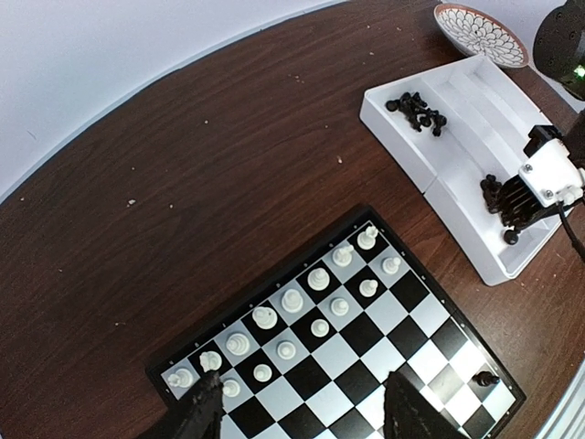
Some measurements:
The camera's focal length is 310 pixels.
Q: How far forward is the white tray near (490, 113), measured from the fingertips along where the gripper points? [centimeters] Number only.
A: 34.7
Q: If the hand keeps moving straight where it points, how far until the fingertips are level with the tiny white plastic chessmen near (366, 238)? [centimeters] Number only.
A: 20.0
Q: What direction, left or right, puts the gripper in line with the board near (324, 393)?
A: right
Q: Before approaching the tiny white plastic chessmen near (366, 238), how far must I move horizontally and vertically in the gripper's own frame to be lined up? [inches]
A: right 2.4, down 1.7
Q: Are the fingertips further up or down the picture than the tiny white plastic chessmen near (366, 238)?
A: down
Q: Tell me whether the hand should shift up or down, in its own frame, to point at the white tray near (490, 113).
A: up
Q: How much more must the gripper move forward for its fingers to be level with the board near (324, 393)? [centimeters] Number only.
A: 10.1
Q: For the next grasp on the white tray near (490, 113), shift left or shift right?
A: right
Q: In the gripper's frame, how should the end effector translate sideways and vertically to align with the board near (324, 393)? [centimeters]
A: right 1.8, down 14.7
